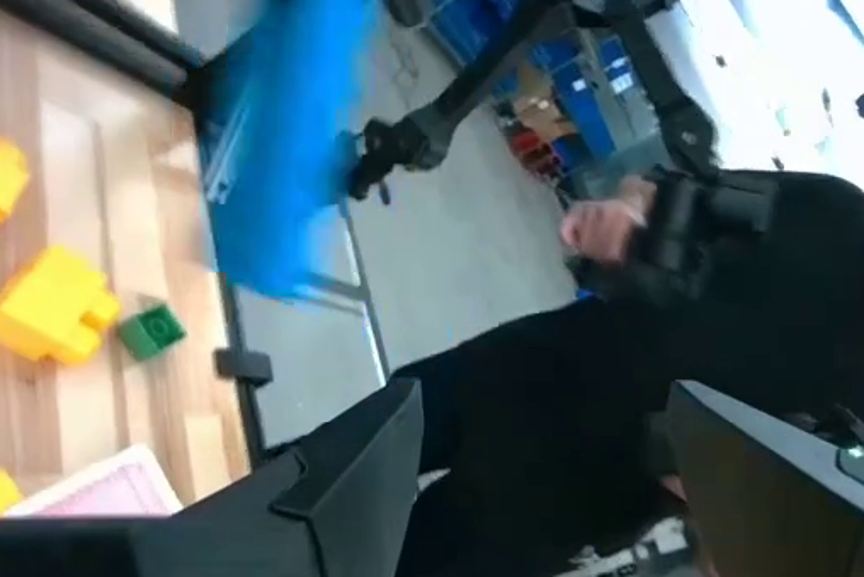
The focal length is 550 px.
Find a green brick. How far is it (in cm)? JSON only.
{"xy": [148, 331], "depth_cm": 40.4}
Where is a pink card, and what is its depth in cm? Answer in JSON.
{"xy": [121, 487], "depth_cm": 34.7}
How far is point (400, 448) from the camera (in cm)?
8.7
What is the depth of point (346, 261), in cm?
233.1
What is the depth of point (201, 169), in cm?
55.4
